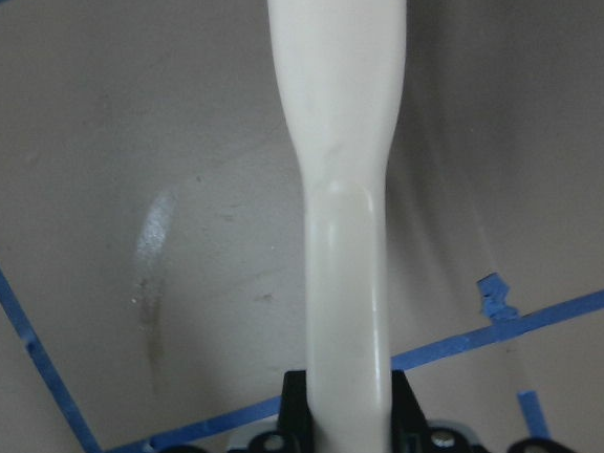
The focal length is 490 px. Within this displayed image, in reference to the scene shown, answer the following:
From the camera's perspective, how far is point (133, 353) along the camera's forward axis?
0.26 metres

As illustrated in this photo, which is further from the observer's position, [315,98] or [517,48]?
[517,48]

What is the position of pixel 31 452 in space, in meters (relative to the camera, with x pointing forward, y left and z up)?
(0.276, 0.153, -0.128)

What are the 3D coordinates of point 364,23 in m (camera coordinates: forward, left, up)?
(0.138, -0.018, 0.058)

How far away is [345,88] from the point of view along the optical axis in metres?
0.14

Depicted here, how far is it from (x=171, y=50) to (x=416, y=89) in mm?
114

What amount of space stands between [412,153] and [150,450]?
21.4cm

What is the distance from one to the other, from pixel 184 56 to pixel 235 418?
0.19 meters

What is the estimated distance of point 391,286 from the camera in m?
0.24

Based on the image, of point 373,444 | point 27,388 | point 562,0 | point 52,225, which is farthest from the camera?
point 27,388

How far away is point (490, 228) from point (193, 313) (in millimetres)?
154

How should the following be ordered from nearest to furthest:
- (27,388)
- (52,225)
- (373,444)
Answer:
(373,444) → (52,225) → (27,388)

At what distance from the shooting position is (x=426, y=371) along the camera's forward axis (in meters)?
0.25

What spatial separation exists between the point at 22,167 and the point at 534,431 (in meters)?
0.29

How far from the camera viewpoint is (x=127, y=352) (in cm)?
25.7

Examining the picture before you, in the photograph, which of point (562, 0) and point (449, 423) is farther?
point (449, 423)

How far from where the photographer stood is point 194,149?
23.4 centimetres

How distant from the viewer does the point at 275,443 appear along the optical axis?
11.5cm

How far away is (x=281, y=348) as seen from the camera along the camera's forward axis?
0.25 meters

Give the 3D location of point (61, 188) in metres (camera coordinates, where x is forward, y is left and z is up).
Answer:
(0.238, 0.117, 0.019)

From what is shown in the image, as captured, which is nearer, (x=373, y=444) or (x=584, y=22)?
(x=373, y=444)

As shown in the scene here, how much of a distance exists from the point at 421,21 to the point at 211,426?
0.756 feet

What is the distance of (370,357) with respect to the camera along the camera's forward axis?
0.460ft
